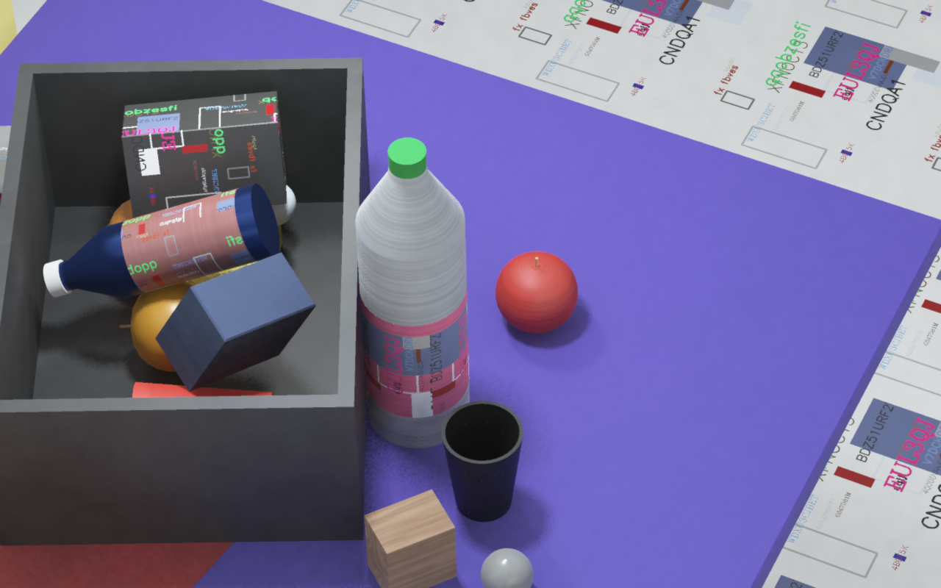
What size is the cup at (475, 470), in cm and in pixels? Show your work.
Physical size ≈ 10.0 cm
Edge pixels: (467, 517), (487, 401)
Size in the image = √((487 − 467)² + (517 − 401)²) = 118 px
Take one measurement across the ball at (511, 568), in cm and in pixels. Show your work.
Physical size ≈ 4.0 cm
Edge pixels: (481, 568), (531, 568)
Size in the image = 531 − 481 = 50 px
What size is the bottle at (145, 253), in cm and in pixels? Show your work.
Physical size ≈ 20.5 cm
Edge pixels: (46, 282), (275, 217)
Size in the image = √((275 − 46)² + (282 − 217)²) = 238 px
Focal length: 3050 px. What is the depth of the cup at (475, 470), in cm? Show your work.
Distance from the camera = focal length × physical size ÷ size in the image = 3050 × 10.0 ÷ 118 = 258.5 cm
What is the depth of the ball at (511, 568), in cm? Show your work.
Distance from the camera = focal length × physical size ÷ size in the image = 3050 × 4.0 ÷ 50 = 244.0 cm
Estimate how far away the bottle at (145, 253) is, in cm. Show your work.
Distance from the camera = focal length × physical size ÷ size in the image = 3050 × 20.5 ÷ 238 = 262.7 cm
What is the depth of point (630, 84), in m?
4.173
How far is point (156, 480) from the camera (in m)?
2.462
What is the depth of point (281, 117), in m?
2.702
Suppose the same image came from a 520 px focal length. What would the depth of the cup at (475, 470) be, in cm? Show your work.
Distance from the camera = focal length × physical size ÷ size in the image = 520 × 10.0 ÷ 118 = 44.1 cm
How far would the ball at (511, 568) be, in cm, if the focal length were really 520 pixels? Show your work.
Distance from the camera = focal length × physical size ÷ size in the image = 520 × 4.0 ÷ 50 = 41.6 cm
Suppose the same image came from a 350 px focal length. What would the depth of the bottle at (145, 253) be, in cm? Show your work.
Distance from the camera = focal length × physical size ÷ size in the image = 350 × 20.5 ÷ 238 = 30.1 cm
